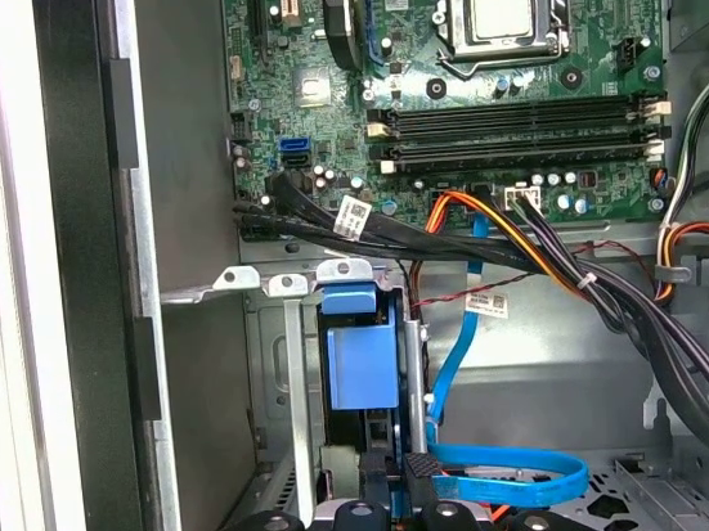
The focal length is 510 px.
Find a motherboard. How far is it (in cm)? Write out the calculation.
Position in the image: (393, 86)
Endpoints: (229, 95), (664, 95)
Size in pixels = 664 − 229 = 435 px
Real size ≈ 24.2 cm
Depth = focal length × real size / size in pixels = 510 × 24.2 / 435 = 28.4 cm
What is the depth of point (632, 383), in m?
0.311
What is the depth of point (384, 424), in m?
0.167
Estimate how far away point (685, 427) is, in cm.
25.0
